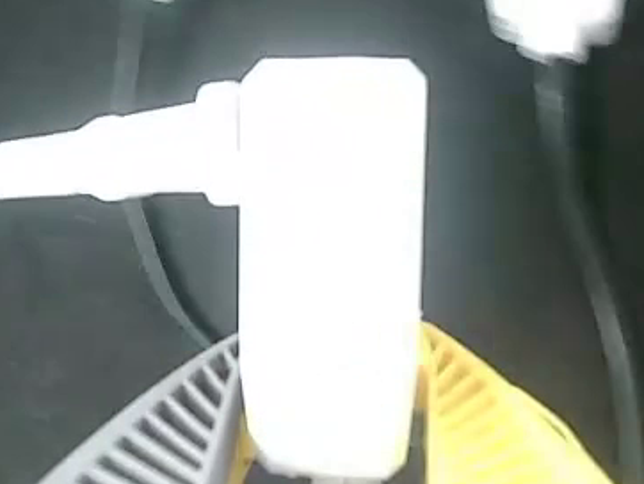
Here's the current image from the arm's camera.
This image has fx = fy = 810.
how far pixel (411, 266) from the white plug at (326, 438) Close to 26 millimetres.
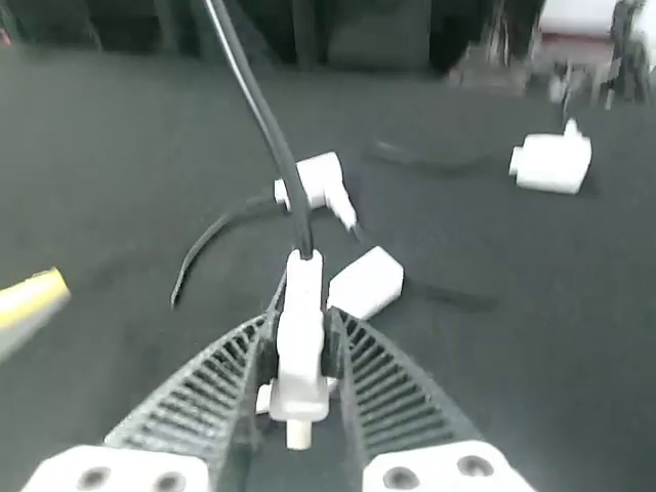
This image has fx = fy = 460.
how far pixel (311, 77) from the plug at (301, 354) Close to 408 millimetres.
